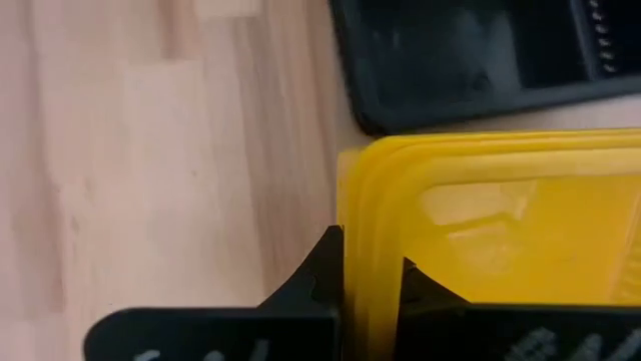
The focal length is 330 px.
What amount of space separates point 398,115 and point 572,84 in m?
0.114

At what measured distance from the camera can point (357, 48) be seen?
17.8 centimetres

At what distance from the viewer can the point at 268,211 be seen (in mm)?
199

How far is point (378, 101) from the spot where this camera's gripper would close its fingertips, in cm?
9.4

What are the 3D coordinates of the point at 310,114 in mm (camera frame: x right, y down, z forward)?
(-5, -42, 207)

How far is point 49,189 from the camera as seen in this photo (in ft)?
0.596

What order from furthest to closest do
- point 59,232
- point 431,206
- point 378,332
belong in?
point 59,232, point 431,206, point 378,332

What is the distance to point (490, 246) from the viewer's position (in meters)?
0.130

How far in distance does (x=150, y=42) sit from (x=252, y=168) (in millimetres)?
98

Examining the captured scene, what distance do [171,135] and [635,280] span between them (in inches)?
9.43

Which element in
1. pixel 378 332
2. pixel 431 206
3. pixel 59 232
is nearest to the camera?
pixel 378 332

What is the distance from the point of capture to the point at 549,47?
196mm

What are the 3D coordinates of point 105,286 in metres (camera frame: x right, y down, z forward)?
(-0.121, 0.059, 0.182)

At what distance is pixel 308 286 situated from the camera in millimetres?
66

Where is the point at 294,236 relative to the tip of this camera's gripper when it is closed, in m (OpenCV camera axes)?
(-0.025, 0.015, 0.091)

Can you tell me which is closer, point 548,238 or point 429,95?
point 548,238

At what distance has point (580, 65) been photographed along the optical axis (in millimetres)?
198

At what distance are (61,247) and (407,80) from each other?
0.215 meters

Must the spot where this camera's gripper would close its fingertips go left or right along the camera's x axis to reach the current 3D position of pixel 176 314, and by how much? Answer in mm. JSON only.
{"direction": "left", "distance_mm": 26}

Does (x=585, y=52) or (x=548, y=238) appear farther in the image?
(x=585, y=52)

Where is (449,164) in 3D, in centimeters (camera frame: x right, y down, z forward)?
(2.5, -0.3, 6.2)

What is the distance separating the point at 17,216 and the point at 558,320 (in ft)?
0.788

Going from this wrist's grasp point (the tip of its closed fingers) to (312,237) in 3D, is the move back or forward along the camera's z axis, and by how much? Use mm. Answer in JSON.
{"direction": "forward", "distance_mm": 93}

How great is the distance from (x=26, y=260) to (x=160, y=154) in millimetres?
91

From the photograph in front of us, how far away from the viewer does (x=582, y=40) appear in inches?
7.88

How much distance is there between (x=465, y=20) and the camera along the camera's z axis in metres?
0.189

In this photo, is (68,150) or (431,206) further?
(68,150)
